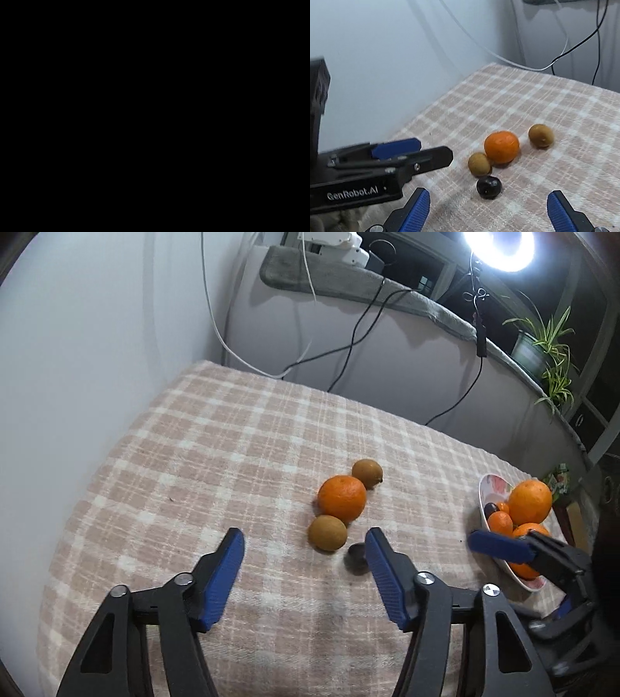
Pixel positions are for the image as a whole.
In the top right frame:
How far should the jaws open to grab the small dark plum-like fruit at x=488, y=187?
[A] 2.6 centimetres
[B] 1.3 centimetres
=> A
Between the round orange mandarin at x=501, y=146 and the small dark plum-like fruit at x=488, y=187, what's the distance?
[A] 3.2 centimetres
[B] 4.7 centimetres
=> B
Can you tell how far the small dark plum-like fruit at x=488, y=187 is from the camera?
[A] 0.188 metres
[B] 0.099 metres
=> A
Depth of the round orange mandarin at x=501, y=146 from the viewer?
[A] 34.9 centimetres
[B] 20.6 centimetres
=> B
